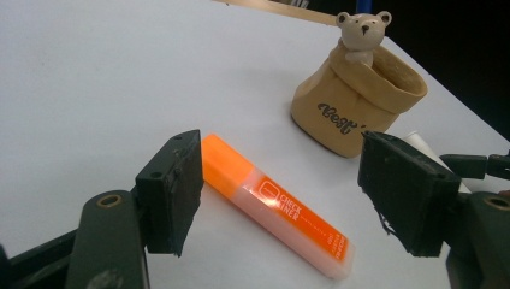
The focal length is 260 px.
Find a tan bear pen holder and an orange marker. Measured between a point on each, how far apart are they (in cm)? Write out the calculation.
Tan bear pen holder: at (353, 98), depth ≈ 19.4 cm
Orange marker: at (266, 201), depth ≈ 15.1 cm
Gap across the image ≈ 9.5 cm
Depth gap = 19.4 − 15.1 = 4.3 cm
Distance = √(gap across the image² + depth gap²) = √(9.5² + 4.3²) = 10.4 cm
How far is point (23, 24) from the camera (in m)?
0.191
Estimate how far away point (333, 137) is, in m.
0.218
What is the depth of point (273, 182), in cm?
16.2
